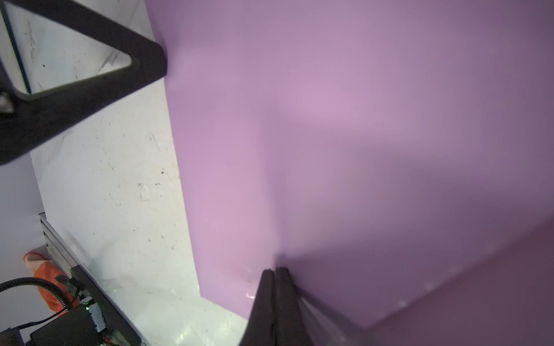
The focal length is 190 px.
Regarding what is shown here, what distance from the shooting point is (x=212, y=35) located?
0.08 m

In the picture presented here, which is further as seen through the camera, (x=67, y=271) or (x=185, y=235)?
(x=67, y=271)

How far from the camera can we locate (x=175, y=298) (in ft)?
0.53

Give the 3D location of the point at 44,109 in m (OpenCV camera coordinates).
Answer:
(-0.089, -0.021, 0.075)

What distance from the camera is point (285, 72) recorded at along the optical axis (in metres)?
0.07

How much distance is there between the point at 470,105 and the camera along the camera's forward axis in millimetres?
46

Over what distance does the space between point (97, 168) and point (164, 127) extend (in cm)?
13.6

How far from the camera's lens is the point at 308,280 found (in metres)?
0.09

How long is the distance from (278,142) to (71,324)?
1.205ft

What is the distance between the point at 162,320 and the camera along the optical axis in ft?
0.61

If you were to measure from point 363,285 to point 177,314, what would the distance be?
166 mm

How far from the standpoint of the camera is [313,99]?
63mm

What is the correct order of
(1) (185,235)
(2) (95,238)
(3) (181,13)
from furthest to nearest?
(2) (95,238)
(1) (185,235)
(3) (181,13)

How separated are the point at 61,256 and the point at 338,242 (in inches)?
21.33

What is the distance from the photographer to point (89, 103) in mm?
86

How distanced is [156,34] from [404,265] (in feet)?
0.49

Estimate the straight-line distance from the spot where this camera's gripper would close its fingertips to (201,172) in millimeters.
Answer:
63

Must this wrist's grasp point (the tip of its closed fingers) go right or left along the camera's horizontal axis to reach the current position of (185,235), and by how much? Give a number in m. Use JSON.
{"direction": "left", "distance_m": 0.060}

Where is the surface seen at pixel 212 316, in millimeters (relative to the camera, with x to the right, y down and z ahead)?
(-44, 99, 138)

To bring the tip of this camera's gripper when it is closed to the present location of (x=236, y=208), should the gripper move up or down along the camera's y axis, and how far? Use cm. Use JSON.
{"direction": "up", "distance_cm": 3.1}

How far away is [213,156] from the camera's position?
9.7 cm

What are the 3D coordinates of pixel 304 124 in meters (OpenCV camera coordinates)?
(0.011, -0.014, 0.067)

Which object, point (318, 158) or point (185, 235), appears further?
point (185, 235)

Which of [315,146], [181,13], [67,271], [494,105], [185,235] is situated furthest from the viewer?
[67,271]

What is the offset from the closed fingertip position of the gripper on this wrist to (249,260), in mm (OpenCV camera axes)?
(-12, -4, 10)

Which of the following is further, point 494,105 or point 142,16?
point 142,16

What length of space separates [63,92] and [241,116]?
75mm
